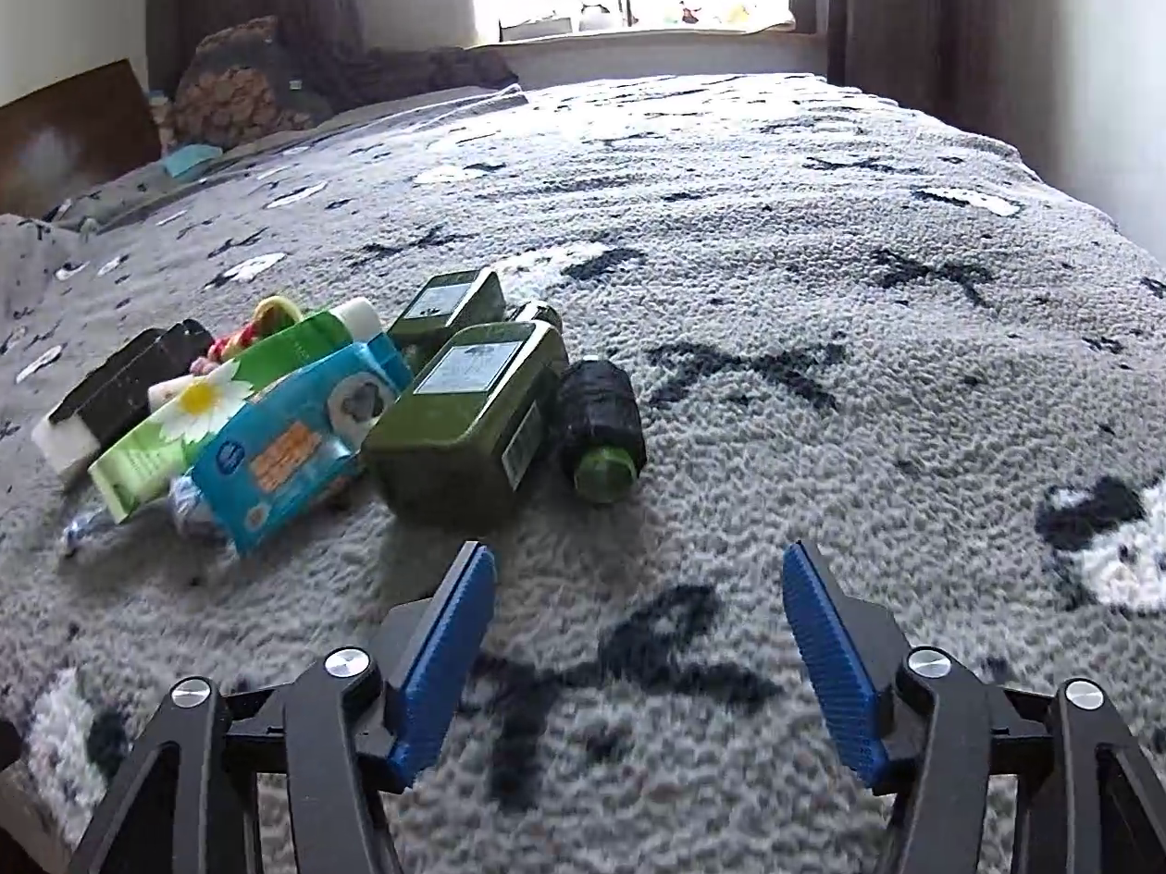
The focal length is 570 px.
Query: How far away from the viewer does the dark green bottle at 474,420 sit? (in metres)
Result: Measured from the camera, the dark green bottle at 474,420 is 0.161 m away.
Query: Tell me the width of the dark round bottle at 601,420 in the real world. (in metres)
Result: The real-world width of the dark round bottle at 601,420 is close to 0.027 m.
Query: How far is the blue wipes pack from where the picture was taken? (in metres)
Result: The blue wipes pack appears at a camera distance of 0.179 m.
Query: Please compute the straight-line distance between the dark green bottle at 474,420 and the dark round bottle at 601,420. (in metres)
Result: Measured point to point, the dark green bottle at 474,420 and the dark round bottle at 601,420 are 0.037 m apart.
